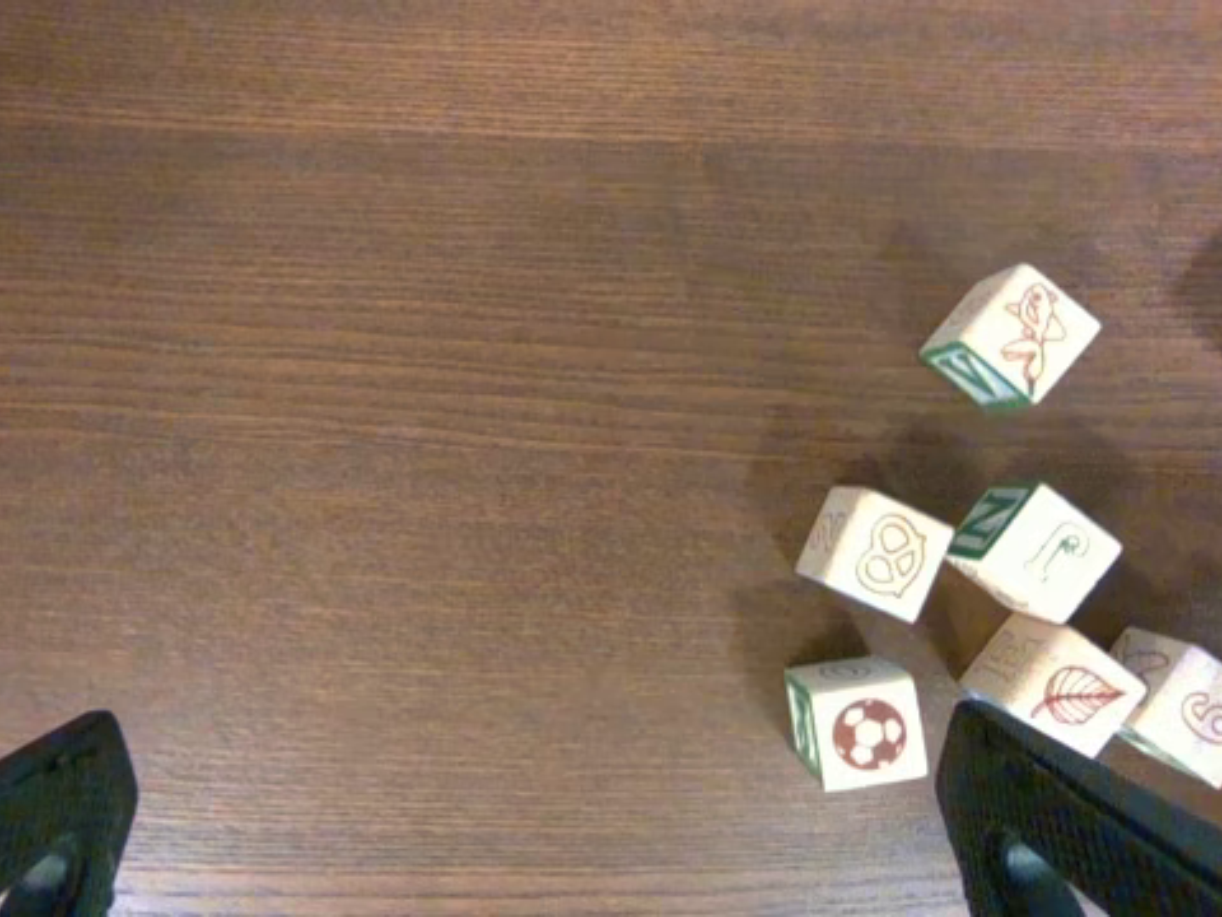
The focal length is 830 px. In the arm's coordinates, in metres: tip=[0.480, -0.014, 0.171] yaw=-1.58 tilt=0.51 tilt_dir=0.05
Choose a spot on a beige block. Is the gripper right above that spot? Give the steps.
Beige block: at (1039, 673)
Where the gripper would land: (554, 592)
Error right in the image ≈ 0.141 m
Error up in the image ≈ -0.019 m
Image right, in the arm's axes = (cos(yaw), sin(yaw)) = (cos(-1.58), sin(-1.58)) = (-0.009, -1.000)
Image up, in the arm's axes = (-sin(yaw), cos(yaw)) = (1.000, -0.009)
Move = error right × image right + error up × image up = 0.141 × (-0.009, -1.000) + (-0.019) × (1.000, -0.009) = (-0.020, -0.141) m
Target = tip + move = (0.480, -0.014) + (-0.020, -0.141) = (0.460, -0.155) m
Length of the move = √((-0.020)² + (-0.141)²) = 0.142 m
Lined up (within 0.02 m)? 0.142 ≥ 0.02, so no
